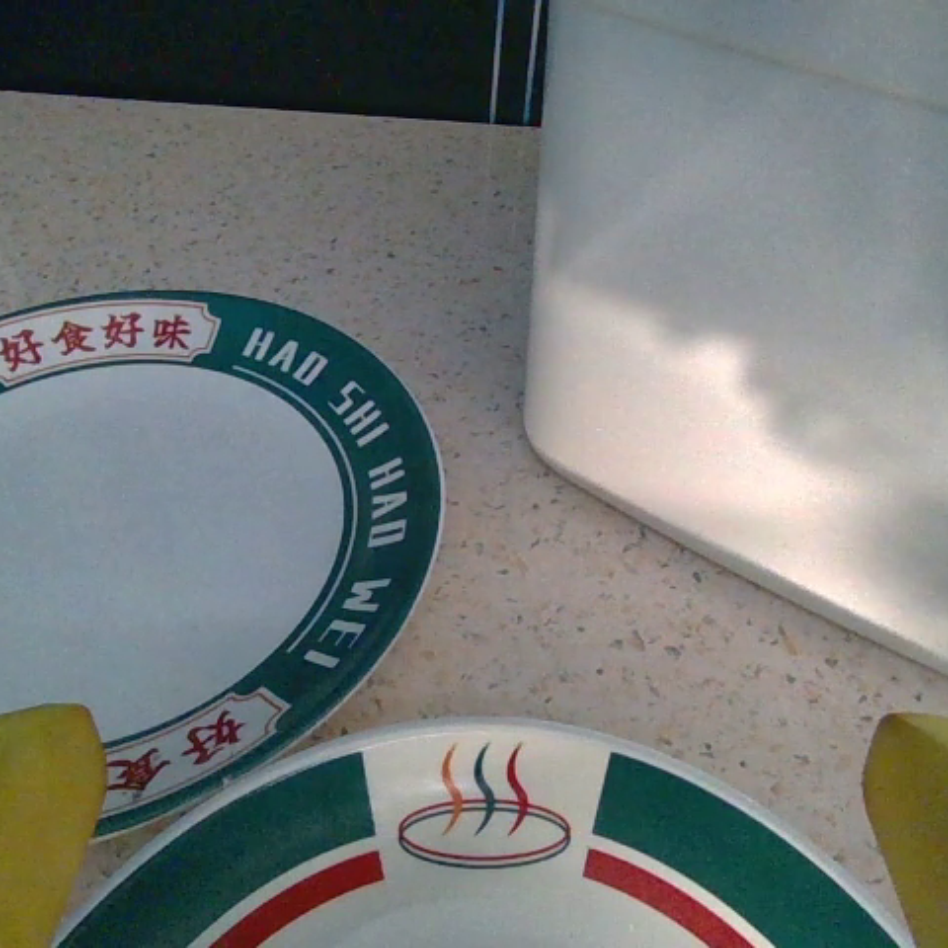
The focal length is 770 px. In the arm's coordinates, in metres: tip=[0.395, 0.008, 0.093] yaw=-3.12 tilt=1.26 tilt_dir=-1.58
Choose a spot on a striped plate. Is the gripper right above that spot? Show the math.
Striped plate: pixel (490, 830)
Going straight down, the gripper lands at: (448, 937)
Offset right in the picture ≈ 0.007 m
Offset up in the picture ≈ 0.018 m
Picture right, in the arm's axes = (cos(yaw), sin(yaw)) = (cos(-3.12), sin(-3.12)) = (-1.000, -0.022)
Picture up, in the arm's axes = (-sin(yaw), cos(yaw)) = (0.022, -1.000)
Move = offset right · picture right + offset up · picture up = 0.007 · (-1.000, -0.022) + 0.018 · (0.022, -1.000) = (-0.007, -0.018) m
New position = tip + move = (0.395, 0.008) + (-0.007, -0.018) = (0.388, -0.010) m
Length of the move = √((-0.007)² + (-0.018)²) = 0.019 m
Lined up (within 0.02 m)? 0.019 < 0.02, so yes
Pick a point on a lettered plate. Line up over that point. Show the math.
Lettered plate: pixel (95, 534)
Going straight down, the gripper lands at: (448, 937)
Offset right in the picture ≈ -0.098 m
Offset up in the picture ≈ 0.090 m
Picture right, in the arm's axes = (cos(yaw), sin(yaw)) = (cos(-3.12), sin(-3.12)) = (-1.000, -0.022)
Picture up, in the arm's axes = (-sin(yaw), cos(yaw)) = (0.022, -1.000)
Move = offset right · picture right + offset up · picture up = -0.098 · (-1.000, -0.022) + 0.090 · (0.022, -1.000) = (0.100, -0.088) m
New position = tip + move = (0.395, 0.008) + (0.100, -0.088) = (0.495, -0.080) m
Length of the move = √(0.100² + (-0.088)²) = 0.133 m
Lined up before the move (within 0.02 m)? 0.133 ≥ 0.02, so no
